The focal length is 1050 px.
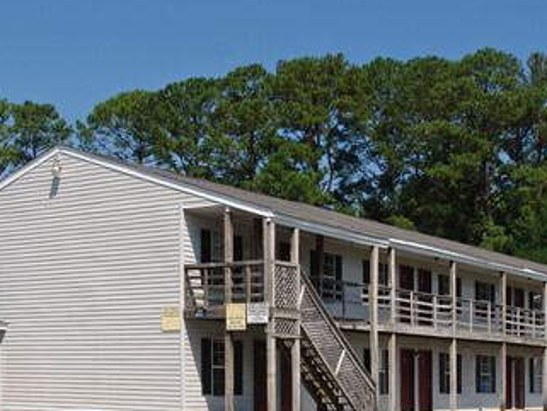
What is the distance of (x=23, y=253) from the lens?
28454 mm

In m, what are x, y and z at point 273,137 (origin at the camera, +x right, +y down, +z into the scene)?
(0.00, -3.80, 58.53)

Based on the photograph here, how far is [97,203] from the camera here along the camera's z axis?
27.1 meters

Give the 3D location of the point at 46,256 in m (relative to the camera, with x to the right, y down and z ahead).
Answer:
(-6.04, 1.36, 27.90)

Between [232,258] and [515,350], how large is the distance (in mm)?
18346

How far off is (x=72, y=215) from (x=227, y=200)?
203 inches

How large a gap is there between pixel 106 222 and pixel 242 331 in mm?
4481

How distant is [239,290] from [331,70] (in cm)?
3934

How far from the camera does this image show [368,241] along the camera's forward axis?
27849mm

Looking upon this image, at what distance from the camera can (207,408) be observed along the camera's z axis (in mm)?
25453

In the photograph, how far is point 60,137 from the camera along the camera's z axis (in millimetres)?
53843

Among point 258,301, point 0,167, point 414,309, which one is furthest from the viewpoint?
point 0,167

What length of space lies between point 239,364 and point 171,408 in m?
2.53

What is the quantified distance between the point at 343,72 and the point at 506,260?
25053 millimetres

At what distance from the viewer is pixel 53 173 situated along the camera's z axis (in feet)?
92.1

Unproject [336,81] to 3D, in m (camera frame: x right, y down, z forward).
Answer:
(3.79, -7.48, 63.23)

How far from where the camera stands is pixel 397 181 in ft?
227

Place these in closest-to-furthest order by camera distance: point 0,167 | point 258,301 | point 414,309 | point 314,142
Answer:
point 258,301, point 414,309, point 0,167, point 314,142

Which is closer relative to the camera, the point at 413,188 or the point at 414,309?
the point at 414,309

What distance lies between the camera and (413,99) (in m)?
67.4

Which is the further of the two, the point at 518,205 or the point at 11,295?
the point at 518,205

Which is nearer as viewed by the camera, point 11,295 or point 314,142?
point 11,295

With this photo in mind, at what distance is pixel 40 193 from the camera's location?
28411mm
